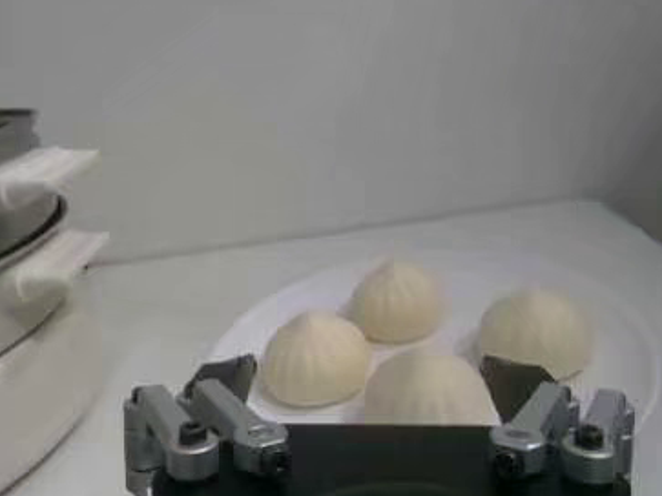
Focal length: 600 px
Input: Can you tell how far the white plate @ (628, 330) is from the camera in millimeters? Number only.
Output: 424
Input: Is the surface at (347, 274) nearer than 970 mm to the camera or not? True or false?
Output: True.
Input: How far away does the surface at (591, 272) sit from the point where this was shot in millimeters? Number only.
Output: 567
Input: Is distance camera to the surface at (298, 274) smaller than 300 mm? True or false?
Output: False.
